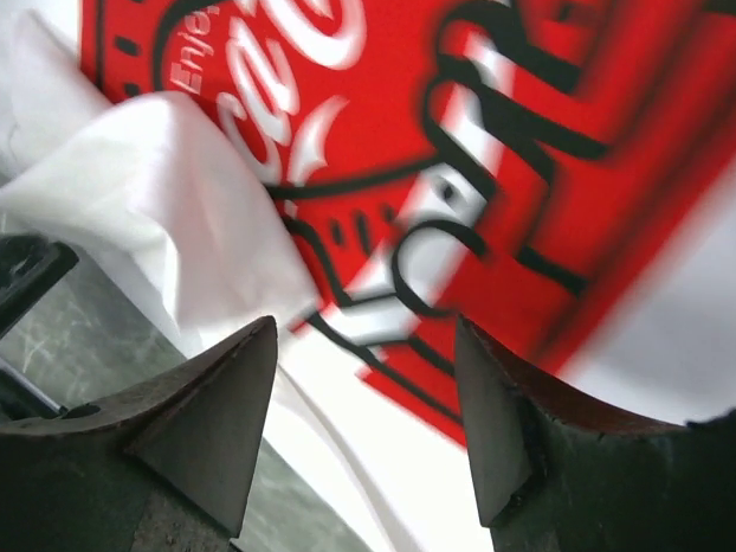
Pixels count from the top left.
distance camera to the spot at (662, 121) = 12.4 cm
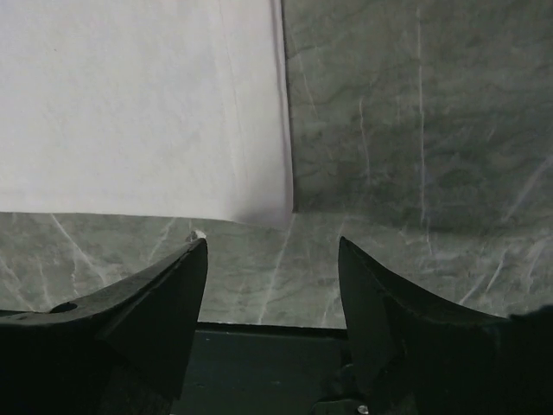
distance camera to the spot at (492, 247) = 15.9 cm
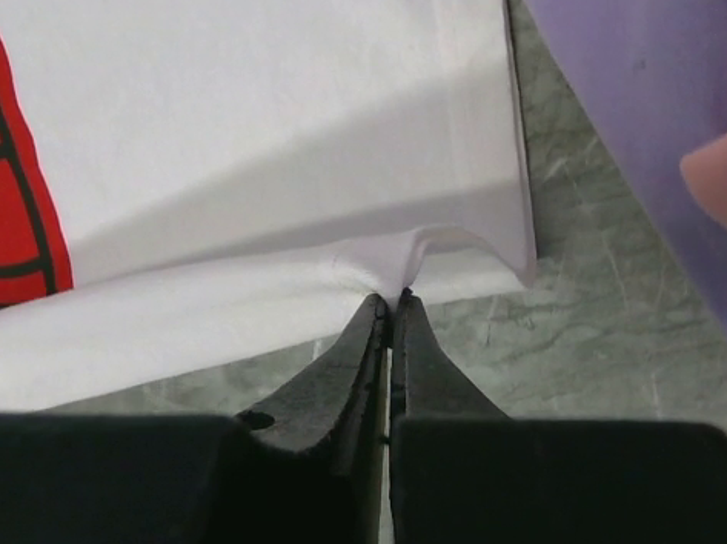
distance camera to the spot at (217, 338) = 27.9 cm
